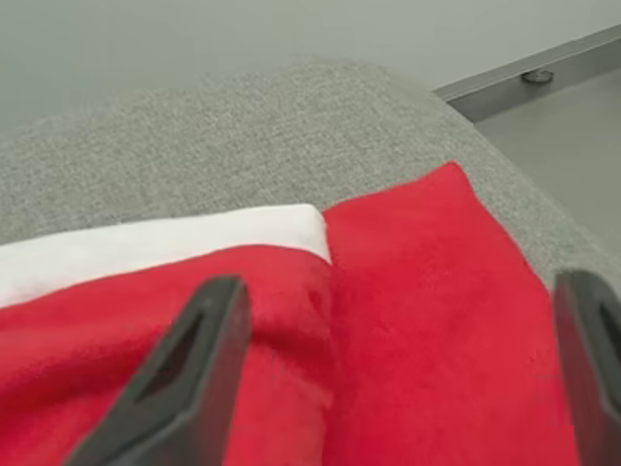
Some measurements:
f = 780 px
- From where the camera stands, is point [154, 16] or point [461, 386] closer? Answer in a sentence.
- For point [154, 16] versus point [461, 386], closer to the camera is point [461, 386].
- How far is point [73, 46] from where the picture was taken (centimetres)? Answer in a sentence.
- Along the camera's viewing axis, point [73, 46] is 56.9 cm out.
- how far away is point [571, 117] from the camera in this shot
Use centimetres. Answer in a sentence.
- Point [571, 117] appears at a camera distance of 85.6 cm.
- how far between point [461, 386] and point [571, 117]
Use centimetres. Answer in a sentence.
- Going straight from point [461, 386] to point [571, 117] covers 73.8 cm.
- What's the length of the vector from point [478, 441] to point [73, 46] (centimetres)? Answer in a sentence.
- distance from point [478, 441] to point [73, 46] is roughly 48.2 cm
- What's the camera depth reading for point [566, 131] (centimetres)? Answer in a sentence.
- The range from the camera to point [566, 131] is 84.3 cm.
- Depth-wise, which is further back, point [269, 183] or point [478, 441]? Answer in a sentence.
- Of point [269, 183] and point [478, 441], the more distant from the viewpoint is point [269, 183].
